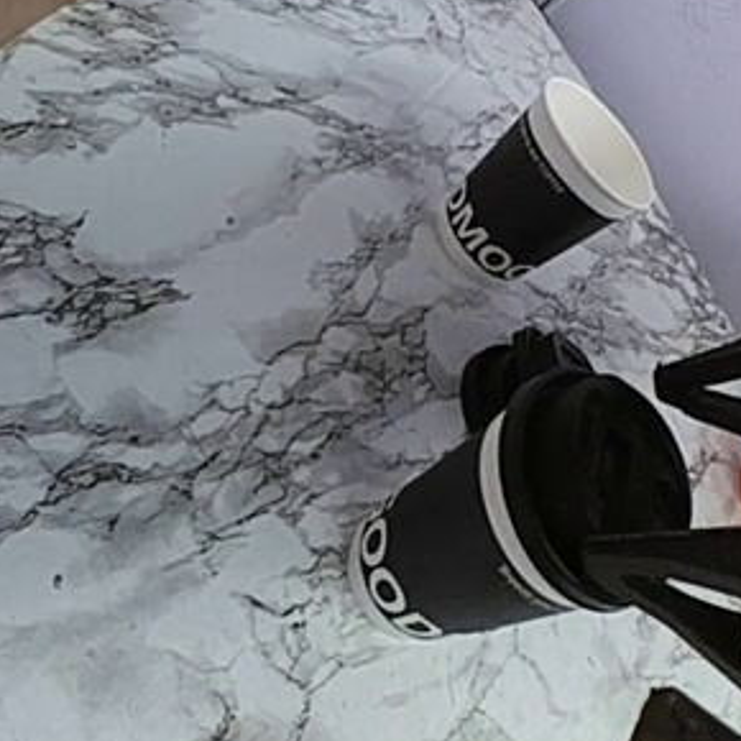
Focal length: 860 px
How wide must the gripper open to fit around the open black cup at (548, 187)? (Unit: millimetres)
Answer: 77 millimetres
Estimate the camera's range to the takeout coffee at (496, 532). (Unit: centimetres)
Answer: 26.7 centimetres
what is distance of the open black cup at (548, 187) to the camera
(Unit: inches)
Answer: 17.3 inches
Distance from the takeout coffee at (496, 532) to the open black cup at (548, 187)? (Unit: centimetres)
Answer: 23.2 centimetres
